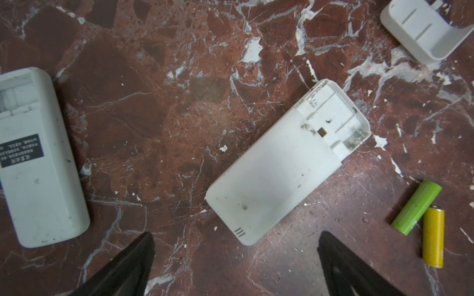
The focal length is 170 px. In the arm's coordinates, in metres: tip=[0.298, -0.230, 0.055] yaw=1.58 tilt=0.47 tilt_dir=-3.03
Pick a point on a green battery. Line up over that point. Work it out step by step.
Green battery: pixel (422, 198)
Where the gripper would land: (237, 220)
Error right in the image ≈ 0.141 m
Error up in the image ≈ 0.014 m
Image right, in the arm's axes = (cos(yaw), sin(yaw)) = (cos(1.58), sin(1.58)) = (-0.009, 1.000)
Image up, in the arm's axes = (-sin(yaw), cos(yaw)) = (-1.000, -0.009)
Move = error right × image right + error up × image up = 0.141 × (-0.009, 1.000) + 0.014 × (-1.000, -0.009) = (-0.015, 0.141) m
Target = tip + move = (0.298, -0.230) + (-0.015, 0.141) = (0.283, -0.089) m
Length of the move = √((-0.015)² + 0.141²) = 0.142 m
Lined up to begin with (within 0.02 m)? 0.142 ≥ 0.02, so no
